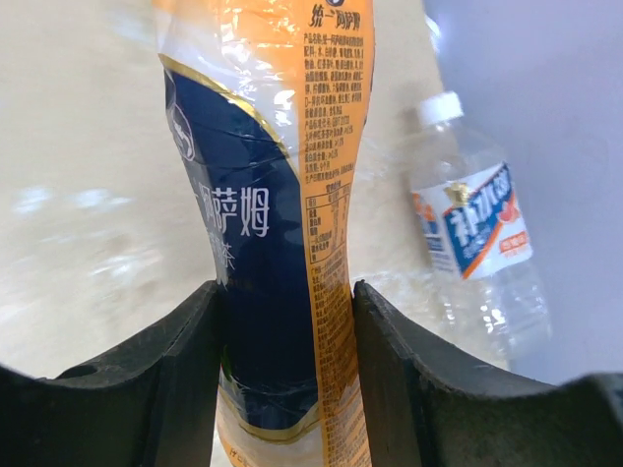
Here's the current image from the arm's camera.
Operator: Could you estimate how far pixel <605, 147> is from the camera? I need it in millimetres. No need to be exact.
Robot: 284 mm
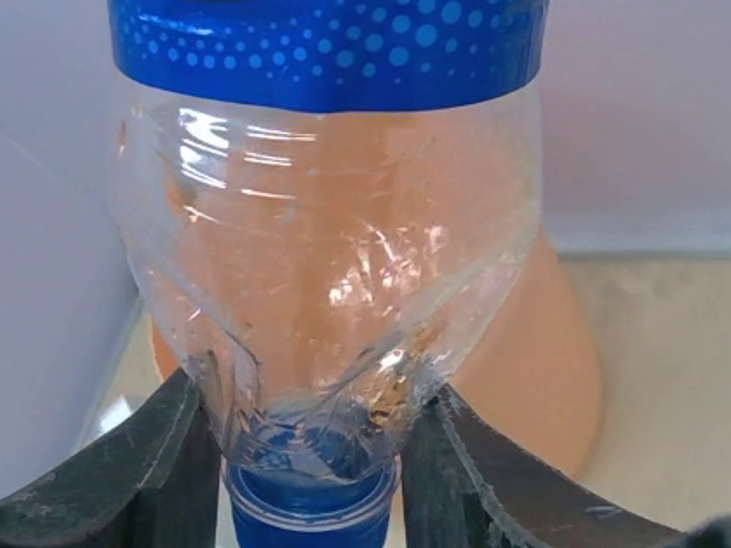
Operator: Could you estimate how far pixel <75, 21> is from the camera? I need it in millimetres. No need to be exact.
Robot: 583 mm
